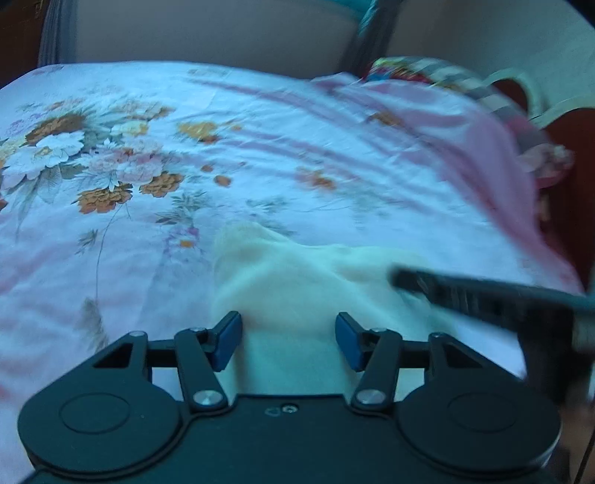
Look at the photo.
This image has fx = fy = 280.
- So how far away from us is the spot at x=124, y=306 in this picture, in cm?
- 17.1 centimeters.
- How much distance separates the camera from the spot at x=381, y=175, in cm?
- 43.3 centimeters.
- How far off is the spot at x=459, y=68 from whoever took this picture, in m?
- 0.673 meters.
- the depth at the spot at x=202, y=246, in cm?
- 23.1 centimeters.
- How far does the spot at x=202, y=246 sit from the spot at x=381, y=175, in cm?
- 32.8 centimeters.
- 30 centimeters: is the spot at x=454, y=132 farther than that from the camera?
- Yes.
